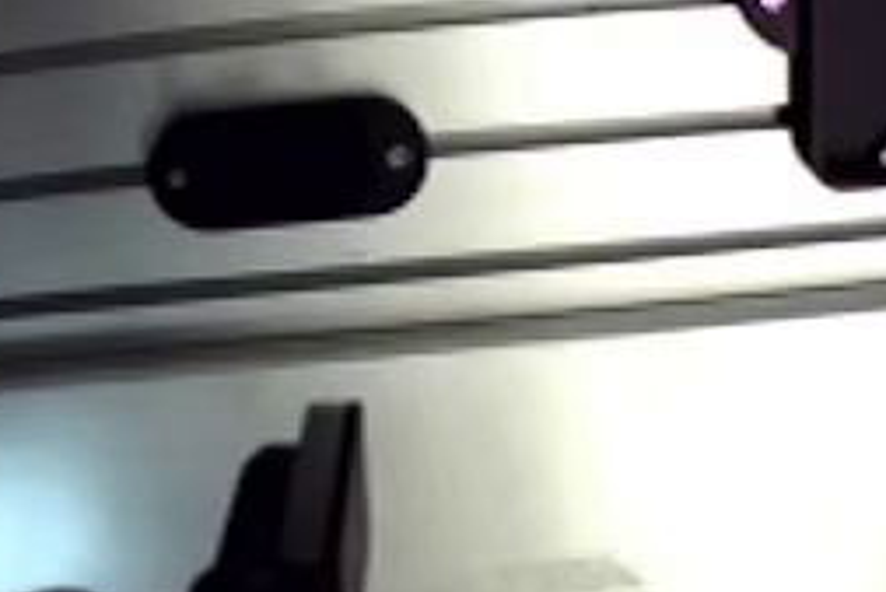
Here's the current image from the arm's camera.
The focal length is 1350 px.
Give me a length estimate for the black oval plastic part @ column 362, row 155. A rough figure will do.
4 inches.
